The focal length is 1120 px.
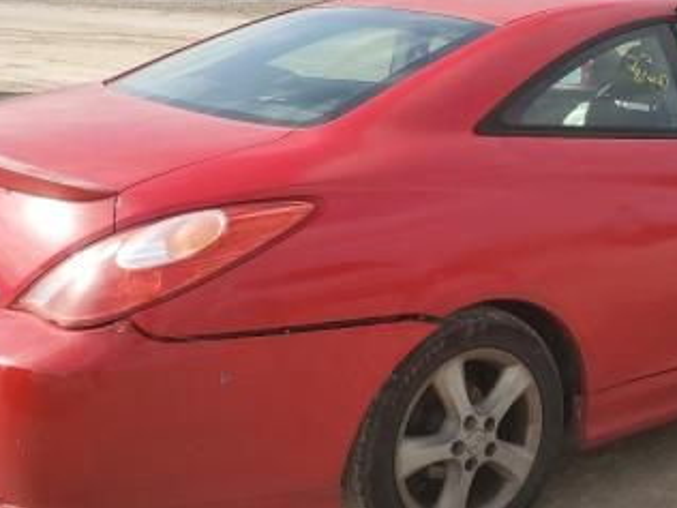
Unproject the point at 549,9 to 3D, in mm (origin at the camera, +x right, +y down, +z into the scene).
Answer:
(624, -723, 3306)

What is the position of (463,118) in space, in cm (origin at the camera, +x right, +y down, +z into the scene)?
(33, -35, 291)

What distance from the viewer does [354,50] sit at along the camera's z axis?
338cm

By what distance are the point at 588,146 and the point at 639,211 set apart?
0.24 m

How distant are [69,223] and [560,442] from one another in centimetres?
148

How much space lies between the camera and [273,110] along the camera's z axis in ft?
9.97

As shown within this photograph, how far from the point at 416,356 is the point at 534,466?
0.59 metres

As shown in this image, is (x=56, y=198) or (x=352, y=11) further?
(x=352, y=11)

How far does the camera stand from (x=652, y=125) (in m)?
3.28

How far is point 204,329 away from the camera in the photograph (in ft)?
7.98

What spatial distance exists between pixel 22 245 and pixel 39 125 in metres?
0.58

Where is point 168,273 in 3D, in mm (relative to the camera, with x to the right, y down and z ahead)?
(-359, 42, 2443)

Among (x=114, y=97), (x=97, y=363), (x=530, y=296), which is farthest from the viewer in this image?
(x=114, y=97)

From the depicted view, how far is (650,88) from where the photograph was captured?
3.34 m

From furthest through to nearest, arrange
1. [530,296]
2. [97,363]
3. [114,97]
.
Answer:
[114,97] → [530,296] → [97,363]

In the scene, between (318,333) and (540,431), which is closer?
(318,333)

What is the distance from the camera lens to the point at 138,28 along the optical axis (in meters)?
28.0

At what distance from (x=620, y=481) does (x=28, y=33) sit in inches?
932

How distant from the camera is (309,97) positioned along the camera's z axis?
121 inches

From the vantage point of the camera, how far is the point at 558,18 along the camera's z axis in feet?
10.6

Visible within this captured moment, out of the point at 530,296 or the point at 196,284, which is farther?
the point at 530,296

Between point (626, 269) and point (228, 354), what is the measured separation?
4.04 ft

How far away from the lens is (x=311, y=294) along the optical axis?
2.54 m
